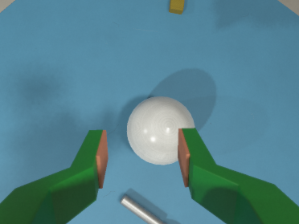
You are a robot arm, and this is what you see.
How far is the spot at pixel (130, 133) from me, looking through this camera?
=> Estimated at 23.7 centimeters.
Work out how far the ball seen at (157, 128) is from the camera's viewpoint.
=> I'd estimate 22.1 centimeters.
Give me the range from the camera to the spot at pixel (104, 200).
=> The camera is 26.6 centimeters from the spot at pixel (104, 200).
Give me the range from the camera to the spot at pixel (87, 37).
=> That's 29.1 centimeters.
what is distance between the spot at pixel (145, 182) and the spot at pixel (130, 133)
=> Somewhere around 6.8 centimeters.
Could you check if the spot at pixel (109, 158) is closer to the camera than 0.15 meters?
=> no
